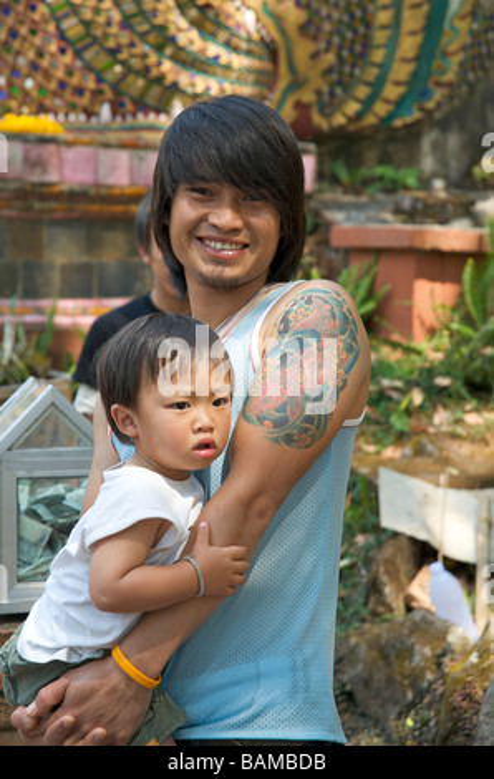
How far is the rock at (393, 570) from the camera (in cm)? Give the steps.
Endpoints: (401, 534), (375, 616)
Real size ≈ 37.8 cm
Apparent size = √((401 - 375)² + (616 - 534)²) = 86 px
Focal length ≈ 1020 px
Depth = focal length × real size / apparent size = 1020 × 37.8 / 86 = 448.3 cm
